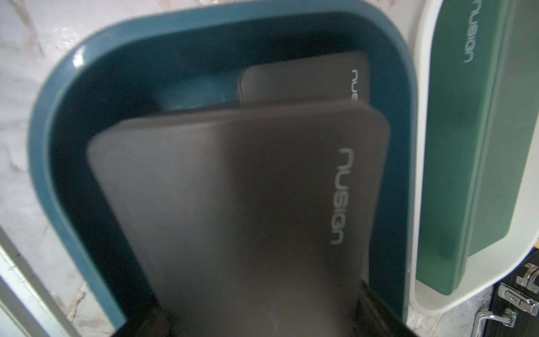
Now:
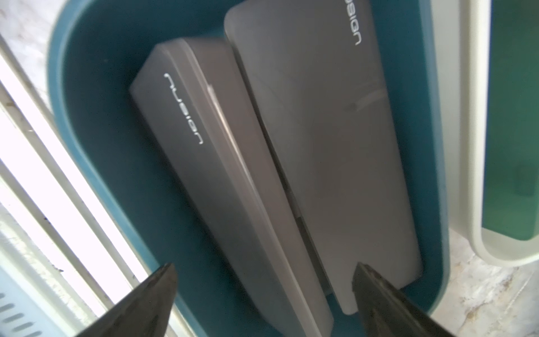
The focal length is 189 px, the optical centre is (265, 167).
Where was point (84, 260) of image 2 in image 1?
out of view
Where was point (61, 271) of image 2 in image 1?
out of view
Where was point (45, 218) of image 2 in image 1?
out of view
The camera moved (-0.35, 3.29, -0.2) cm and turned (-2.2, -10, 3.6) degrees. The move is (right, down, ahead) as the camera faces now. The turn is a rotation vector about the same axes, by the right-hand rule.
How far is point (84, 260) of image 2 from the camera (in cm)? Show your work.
In image 1: out of view, so can't triangulate
Depth by eye ≈ 15.6 cm
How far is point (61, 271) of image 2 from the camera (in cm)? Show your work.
In image 1: out of view, so can't triangulate
Depth by eye ≈ 15.4 cm
